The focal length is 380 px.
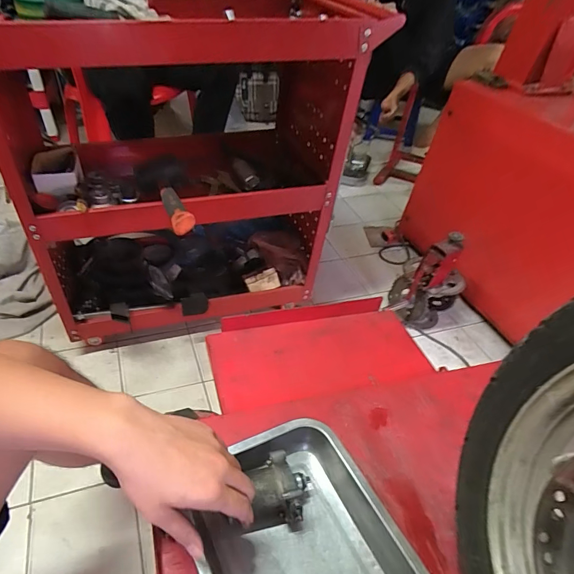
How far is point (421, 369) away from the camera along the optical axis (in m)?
0.643

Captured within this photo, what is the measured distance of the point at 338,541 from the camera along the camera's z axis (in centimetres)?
41.9

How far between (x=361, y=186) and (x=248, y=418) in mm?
1495

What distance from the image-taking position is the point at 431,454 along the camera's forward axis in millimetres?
521

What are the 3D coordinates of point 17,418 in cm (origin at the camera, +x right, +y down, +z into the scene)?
(-21.6, 10.5, 27.2)

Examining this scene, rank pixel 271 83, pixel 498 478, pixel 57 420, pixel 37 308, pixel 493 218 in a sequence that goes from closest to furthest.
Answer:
pixel 57 420 → pixel 498 478 → pixel 37 308 → pixel 493 218 → pixel 271 83

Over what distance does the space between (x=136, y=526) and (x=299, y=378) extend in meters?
0.452

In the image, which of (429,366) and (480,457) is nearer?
(480,457)

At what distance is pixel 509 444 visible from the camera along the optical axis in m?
0.381

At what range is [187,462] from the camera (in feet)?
0.969

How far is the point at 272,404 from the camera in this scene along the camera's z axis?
0.552 metres

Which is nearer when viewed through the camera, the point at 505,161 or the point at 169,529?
the point at 169,529

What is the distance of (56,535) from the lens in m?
0.632

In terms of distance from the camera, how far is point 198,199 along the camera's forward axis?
2.684 feet

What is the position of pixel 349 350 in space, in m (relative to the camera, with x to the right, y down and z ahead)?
(0.103, 0.113, 0.660)

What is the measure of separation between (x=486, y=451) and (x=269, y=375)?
30.4 centimetres

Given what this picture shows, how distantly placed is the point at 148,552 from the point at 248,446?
410mm

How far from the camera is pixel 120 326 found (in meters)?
0.906

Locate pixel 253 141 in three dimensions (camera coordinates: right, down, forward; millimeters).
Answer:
(-100, -387, 1103)

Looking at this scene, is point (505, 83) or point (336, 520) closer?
point (336, 520)

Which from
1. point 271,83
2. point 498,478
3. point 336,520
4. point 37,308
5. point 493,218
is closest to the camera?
point 498,478

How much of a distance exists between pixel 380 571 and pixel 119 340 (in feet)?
2.722

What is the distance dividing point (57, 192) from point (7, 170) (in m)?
0.134
